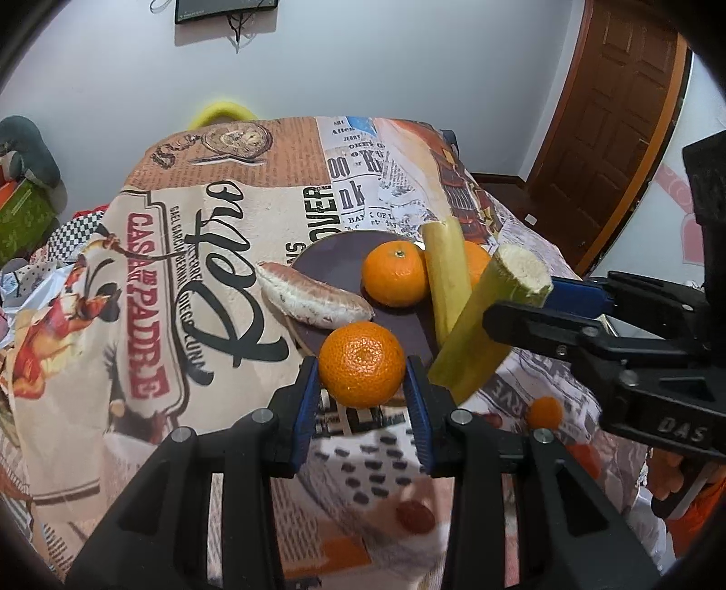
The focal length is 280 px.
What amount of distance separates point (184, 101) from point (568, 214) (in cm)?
235.4

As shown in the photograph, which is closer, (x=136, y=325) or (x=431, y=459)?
(x=431, y=459)

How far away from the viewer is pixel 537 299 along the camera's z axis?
4.03 inches

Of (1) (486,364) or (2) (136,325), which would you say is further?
(2) (136,325)

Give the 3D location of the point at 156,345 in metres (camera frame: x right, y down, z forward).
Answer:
(-0.181, 0.046, 0.191)

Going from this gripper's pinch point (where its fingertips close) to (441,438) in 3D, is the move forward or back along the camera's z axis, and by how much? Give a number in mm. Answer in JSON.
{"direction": "back", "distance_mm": 60}

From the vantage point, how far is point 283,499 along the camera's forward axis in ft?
0.455

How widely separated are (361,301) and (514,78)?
188.6 cm

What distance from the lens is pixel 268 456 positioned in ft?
0.205

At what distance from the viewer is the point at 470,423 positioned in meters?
0.072

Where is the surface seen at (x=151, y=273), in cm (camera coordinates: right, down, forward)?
(-23.1, -2.1, 23.8)

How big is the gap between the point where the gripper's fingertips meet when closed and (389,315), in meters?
0.120

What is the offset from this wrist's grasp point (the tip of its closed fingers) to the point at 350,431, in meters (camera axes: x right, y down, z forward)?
(-0.009, 0.063, 0.049)

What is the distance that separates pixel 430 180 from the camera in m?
0.397

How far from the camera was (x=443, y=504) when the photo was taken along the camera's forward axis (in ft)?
0.474

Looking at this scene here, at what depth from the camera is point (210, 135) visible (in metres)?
0.375

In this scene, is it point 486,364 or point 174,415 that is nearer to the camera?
point 486,364

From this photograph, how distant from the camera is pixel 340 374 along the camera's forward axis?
0.102 meters

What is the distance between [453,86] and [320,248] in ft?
4.830

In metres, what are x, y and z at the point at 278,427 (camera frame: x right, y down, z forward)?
(-0.025, 0.040, 0.073)

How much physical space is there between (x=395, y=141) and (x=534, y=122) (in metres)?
1.860

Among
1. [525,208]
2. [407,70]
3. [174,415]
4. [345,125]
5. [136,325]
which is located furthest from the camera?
[525,208]

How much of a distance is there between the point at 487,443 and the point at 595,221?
208.0 cm

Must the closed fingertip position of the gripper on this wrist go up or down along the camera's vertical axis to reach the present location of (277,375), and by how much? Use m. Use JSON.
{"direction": "down", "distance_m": 0.028}

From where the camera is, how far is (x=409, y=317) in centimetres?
25.0

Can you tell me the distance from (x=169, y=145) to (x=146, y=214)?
0.509ft

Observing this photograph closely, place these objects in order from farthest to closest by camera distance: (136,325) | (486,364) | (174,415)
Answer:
(136,325)
(174,415)
(486,364)
